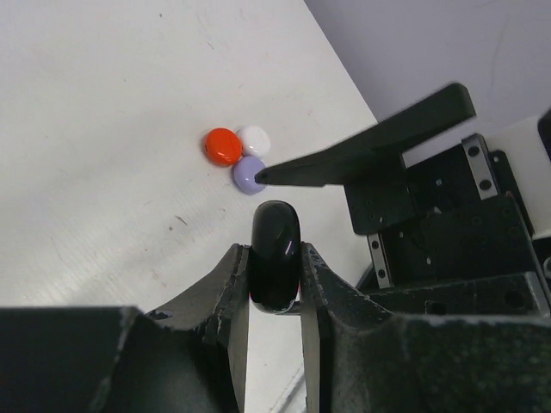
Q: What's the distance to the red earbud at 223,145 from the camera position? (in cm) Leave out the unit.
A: 42
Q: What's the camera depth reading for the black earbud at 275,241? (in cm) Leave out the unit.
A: 13
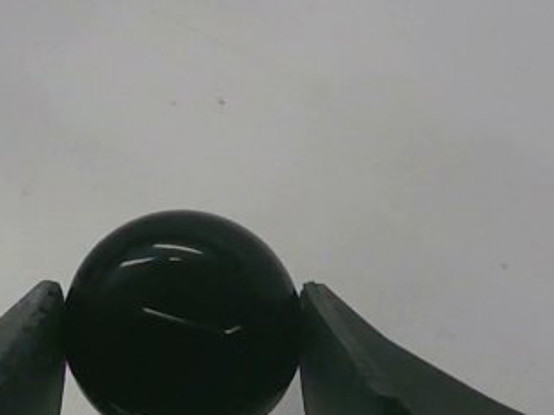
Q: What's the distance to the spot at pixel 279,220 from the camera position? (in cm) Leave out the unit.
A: 35
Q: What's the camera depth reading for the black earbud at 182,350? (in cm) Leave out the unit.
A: 13
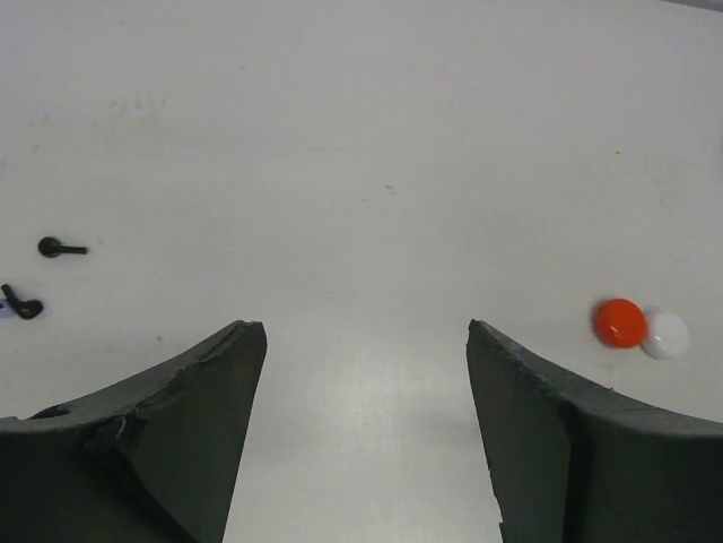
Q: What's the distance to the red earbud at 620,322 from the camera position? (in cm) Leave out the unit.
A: 42
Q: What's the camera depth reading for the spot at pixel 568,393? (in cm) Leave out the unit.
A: 8
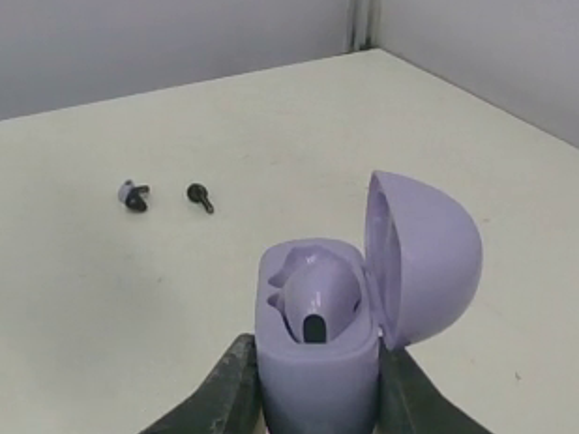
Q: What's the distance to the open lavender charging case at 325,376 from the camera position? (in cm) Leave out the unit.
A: 11
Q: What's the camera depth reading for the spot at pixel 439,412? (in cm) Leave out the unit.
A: 10
